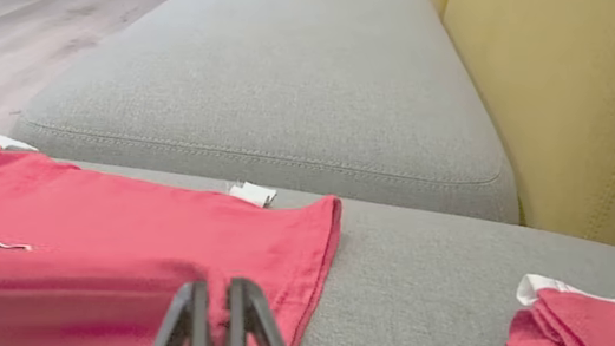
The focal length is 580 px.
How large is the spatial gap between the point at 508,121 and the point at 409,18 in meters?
0.394

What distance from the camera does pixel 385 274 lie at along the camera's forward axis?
13.47 inches

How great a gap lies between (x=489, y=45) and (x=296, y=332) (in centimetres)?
79.7

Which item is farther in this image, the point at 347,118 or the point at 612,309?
the point at 347,118

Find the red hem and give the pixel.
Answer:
[117,300]

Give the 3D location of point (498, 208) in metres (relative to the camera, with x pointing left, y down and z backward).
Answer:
(-0.182, 0.036, -0.597)

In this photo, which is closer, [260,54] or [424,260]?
[424,260]

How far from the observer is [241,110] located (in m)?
0.620

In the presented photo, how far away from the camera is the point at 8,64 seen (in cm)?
175.7

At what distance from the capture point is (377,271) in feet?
1.135

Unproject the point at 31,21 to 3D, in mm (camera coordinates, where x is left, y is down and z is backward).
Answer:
(1075, -597, -2220)

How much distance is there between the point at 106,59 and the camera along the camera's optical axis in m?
0.711

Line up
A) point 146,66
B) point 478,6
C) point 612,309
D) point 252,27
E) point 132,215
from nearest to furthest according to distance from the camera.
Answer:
point 612,309, point 132,215, point 146,66, point 252,27, point 478,6

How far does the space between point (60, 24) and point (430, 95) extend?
1921 mm

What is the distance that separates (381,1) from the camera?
1187 mm

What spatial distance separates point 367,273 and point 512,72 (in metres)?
0.542

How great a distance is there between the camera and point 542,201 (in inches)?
23.98

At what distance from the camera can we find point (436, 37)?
1.022m
